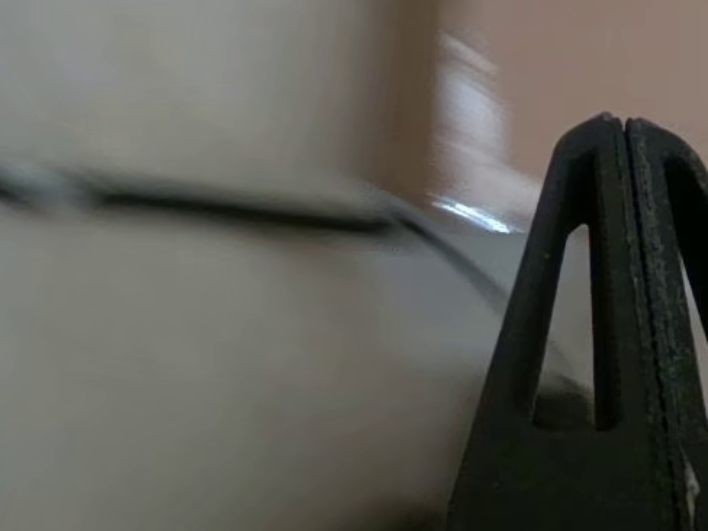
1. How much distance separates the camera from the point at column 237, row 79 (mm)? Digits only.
673
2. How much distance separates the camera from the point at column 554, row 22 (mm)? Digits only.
563
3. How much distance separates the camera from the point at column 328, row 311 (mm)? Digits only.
734
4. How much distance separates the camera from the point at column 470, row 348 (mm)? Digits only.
771
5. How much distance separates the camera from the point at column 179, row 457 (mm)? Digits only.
734
